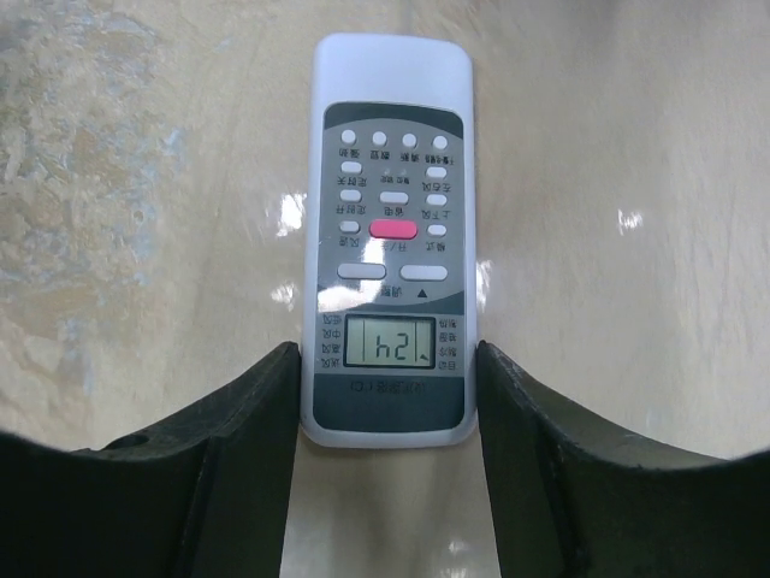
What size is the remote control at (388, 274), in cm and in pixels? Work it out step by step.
True size: about 13.3 cm
Endpoints: (388, 35), (388, 448)
Apparent size = 448 - 35 = 413 px
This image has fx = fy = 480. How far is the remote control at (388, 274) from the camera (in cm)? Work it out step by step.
Distance from the camera = focal length * true size / apparent size = 480 * 13.3 / 413 = 15.5 cm
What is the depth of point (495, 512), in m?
0.120
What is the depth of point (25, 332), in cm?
16.1
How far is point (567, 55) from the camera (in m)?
0.175
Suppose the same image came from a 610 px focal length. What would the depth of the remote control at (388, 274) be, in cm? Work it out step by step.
Distance from the camera = focal length * true size / apparent size = 610 * 13.3 / 413 = 19.6 cm
